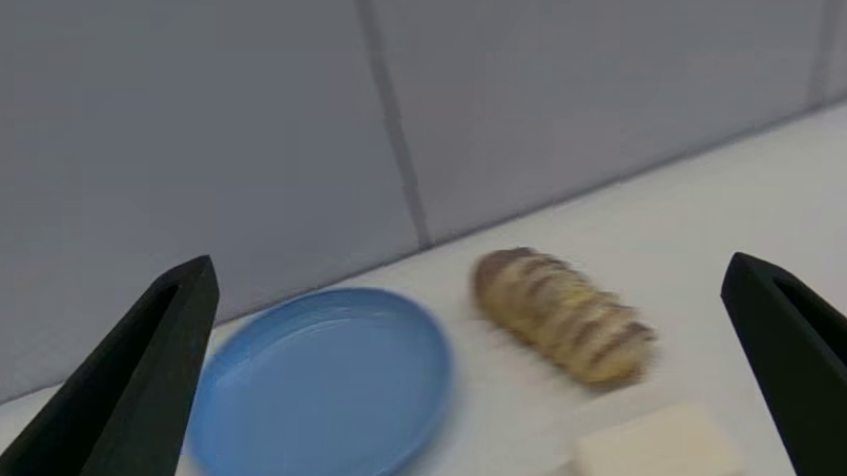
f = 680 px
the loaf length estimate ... 15.2 cm
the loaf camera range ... 47.0 cm
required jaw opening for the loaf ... 6.5 cm
